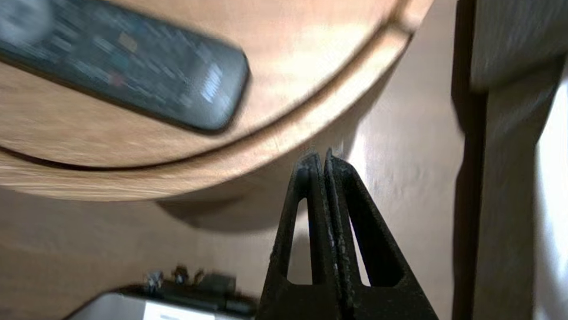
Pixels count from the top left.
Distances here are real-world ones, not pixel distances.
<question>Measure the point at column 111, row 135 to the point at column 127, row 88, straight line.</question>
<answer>3.4 centimeters</answer>
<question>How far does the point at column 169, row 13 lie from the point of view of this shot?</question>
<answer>22.2 centimeters</answer>
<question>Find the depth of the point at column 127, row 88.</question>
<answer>20.2 centimeters</answer>
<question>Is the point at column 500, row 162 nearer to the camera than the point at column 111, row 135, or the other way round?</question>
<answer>The point at column 111, row 135</answer>
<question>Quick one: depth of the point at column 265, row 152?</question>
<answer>19.9 centimeters</answer>
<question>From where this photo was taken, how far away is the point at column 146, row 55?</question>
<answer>20.0 centimeters</answer>
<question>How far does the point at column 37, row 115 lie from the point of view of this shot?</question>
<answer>22.4 centimeters</answer>
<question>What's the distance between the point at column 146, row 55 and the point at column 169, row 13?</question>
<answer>3.8 centimeters</answer>
